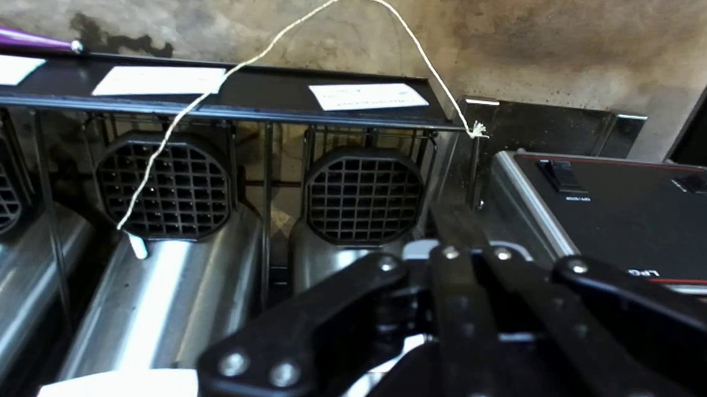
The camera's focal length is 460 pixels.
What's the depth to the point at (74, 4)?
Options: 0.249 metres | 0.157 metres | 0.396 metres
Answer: 0.396 metres
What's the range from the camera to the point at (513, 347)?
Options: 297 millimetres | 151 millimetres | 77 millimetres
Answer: 77 millimetres
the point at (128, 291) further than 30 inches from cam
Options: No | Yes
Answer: No
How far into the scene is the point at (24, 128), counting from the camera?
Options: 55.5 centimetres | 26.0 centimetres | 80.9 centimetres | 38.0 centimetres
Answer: 38.0 centimetres
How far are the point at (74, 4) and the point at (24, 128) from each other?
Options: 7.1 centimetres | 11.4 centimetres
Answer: 11.4 centimetres
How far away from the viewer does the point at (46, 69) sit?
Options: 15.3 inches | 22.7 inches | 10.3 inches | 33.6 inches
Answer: 15.3 inches
